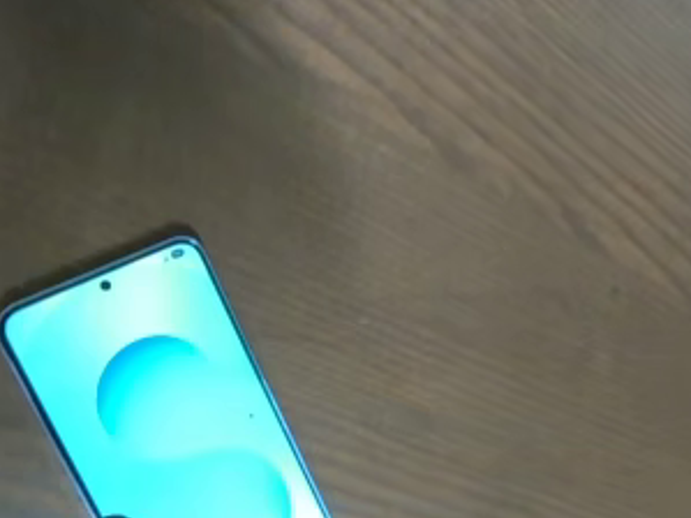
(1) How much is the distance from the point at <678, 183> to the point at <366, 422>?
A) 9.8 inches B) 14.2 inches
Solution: A) 9.8 inches
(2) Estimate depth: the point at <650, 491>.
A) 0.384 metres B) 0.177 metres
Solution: A) 0.384 metres
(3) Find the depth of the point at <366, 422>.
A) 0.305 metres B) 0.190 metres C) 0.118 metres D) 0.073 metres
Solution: A) 0.305 metres
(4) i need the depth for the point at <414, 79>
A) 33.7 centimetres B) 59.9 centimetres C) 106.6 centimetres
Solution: A) 33.7 centimetres
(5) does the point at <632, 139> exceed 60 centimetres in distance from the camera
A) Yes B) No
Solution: B) No
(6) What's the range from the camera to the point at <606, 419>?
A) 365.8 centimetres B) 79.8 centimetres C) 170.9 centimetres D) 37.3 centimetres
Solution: D) 37.3 centimetres
